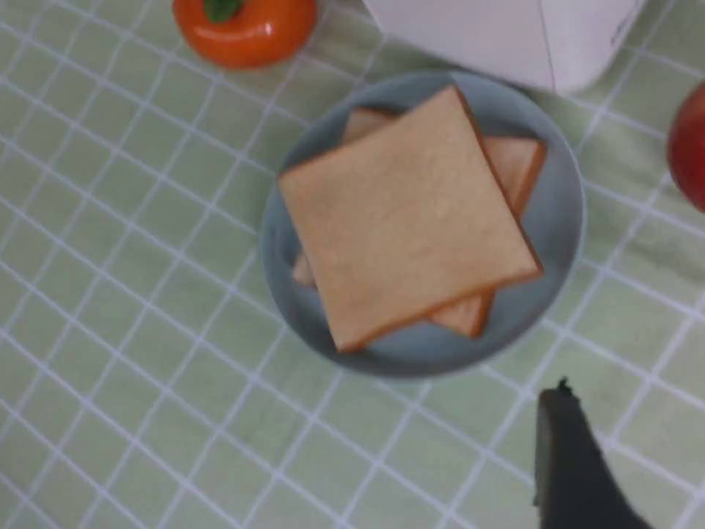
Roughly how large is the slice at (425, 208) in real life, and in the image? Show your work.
Actual size ≈ 11.2 cm
Edges: (307, 256), (496, 180)
Apparent size = √((496 - 307)² + (256 - 180)²) = 204 px
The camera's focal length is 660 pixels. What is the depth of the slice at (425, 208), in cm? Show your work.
Distance = focal length × actual size / apparent size = 660 × 11.2 / 204 = 36.2 cm
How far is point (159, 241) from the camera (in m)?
0.458
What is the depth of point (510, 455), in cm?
35.2
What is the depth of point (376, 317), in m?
0.354
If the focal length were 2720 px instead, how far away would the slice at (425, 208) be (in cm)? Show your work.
Distance = focal length × actual size / apparent size = 2720 × 11.2 / 204 = 149.3 cm
